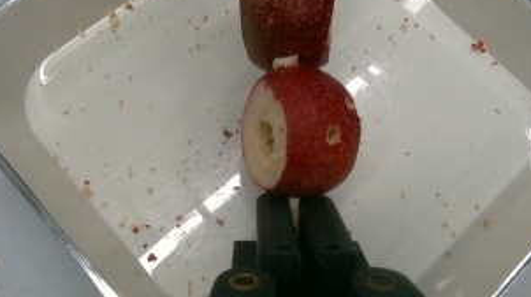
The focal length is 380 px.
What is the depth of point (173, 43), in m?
0.126
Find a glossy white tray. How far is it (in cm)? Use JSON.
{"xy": [109, 74], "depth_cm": 12.2}
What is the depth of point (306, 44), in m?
0.085
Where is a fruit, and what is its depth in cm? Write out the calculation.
Position in the image: (285, 13)
Edge pixels: (241, 28), (329, 28)
Size in the image = 329 - 241 = 88 px
Real size ~ 2.0 cm
Depth = focal length * real size / size in the image = 380 * 2.0 / 88 = 8.6 cm
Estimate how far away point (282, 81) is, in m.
0.080
